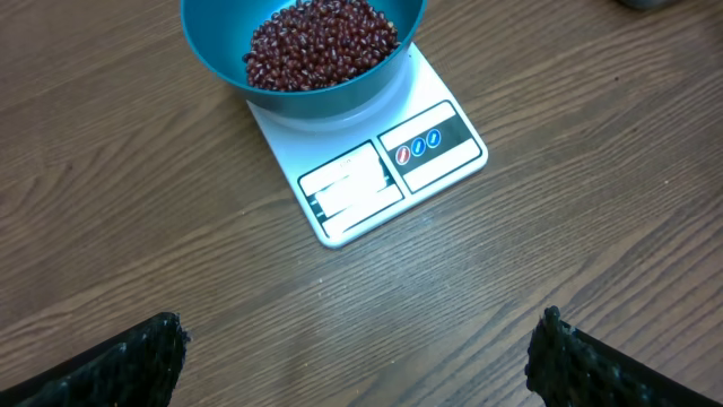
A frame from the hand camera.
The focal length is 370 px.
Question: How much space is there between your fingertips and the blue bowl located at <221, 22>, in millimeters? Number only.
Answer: 277

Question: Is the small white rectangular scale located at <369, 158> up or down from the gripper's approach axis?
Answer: down

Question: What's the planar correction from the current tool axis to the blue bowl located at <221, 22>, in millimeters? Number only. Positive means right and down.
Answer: (-109, -75)

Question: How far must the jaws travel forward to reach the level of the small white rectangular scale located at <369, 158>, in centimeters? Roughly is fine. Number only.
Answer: 21

